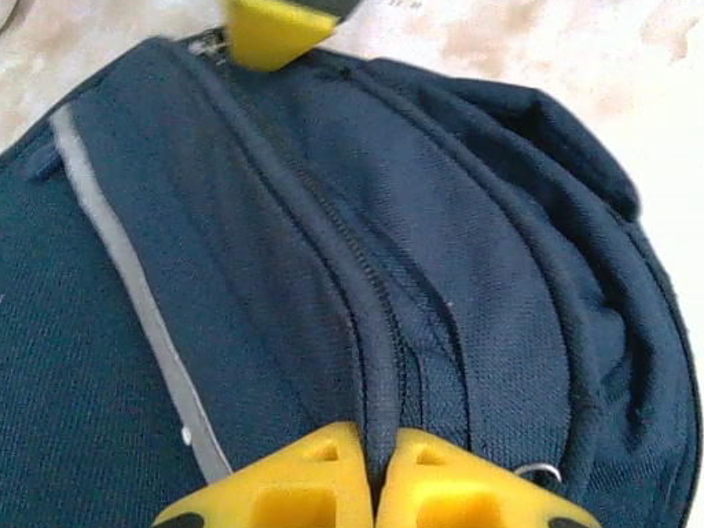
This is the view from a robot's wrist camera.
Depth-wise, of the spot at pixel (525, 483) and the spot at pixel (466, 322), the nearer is the spot at pixel (525, 483).
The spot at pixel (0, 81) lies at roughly 0.39 m from the camera.
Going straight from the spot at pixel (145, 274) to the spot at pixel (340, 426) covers 0.10 m.
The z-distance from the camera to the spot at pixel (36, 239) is 0.21 m.
